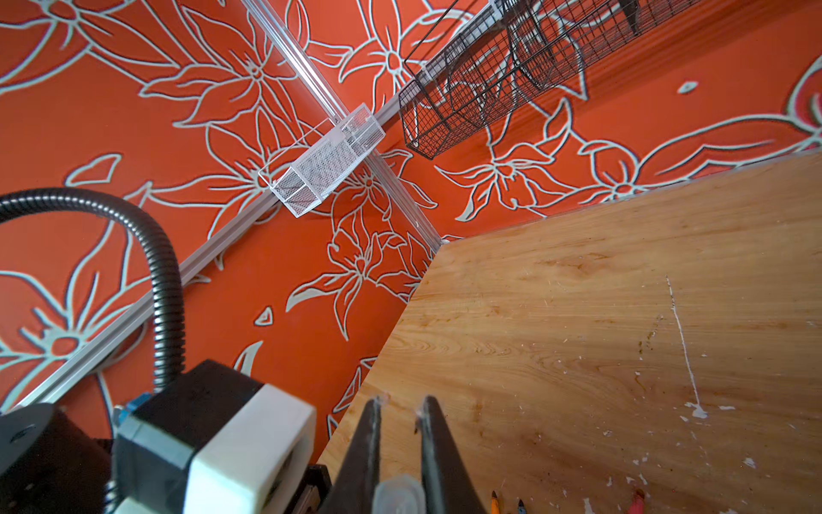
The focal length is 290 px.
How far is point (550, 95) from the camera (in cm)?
52.5
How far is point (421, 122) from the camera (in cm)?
68.2
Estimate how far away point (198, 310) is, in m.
0.540
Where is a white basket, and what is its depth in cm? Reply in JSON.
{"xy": [309, 180], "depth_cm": 56.7}
